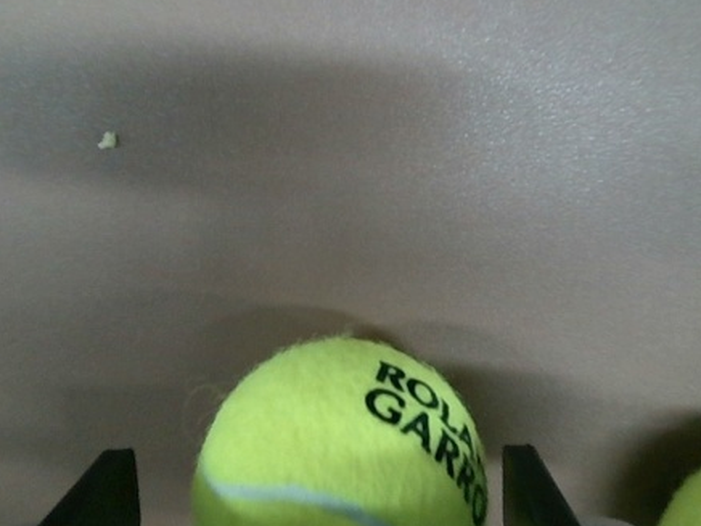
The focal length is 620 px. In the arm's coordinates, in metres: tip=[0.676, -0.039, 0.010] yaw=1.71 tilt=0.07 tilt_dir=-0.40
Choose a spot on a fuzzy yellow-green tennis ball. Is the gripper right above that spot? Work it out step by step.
Fuzzy yellow-green tennis ball: pixel (338, 497)
Where the gripper would land: (321, 460)
Gap right in the picture ≈ 0.008 m
Gap up in the picture ≈ 0.020 m, after correcting for the viewing angle (in raw pixels, the point is below the landing spot)
Picture right, in the arm's axes = (cos(yaw), sin(yaw)) = (cos(1.71), sin(1.71)) = (-0.139, 0.990)
Picture up, in the arm's axes = (-sin(yaw), cos(yaw)) = (-0.990, -0.139)
Move = gap right × picture right + gap up × picture up = 0.008 × (-0.139, 0.990) + 0.020 × (-0.990, -0.139) = (-0.021, 0.005) m
New position = tip + move = (0.676, -0.039) + (-0.021, 0.005) = (0.655, -0.034) m
Distance to move = √((-0.021)² + 0.005²) = 0.022 m
Lined up (within 0.02 m)? 0.022 ≥ 0.02, so no
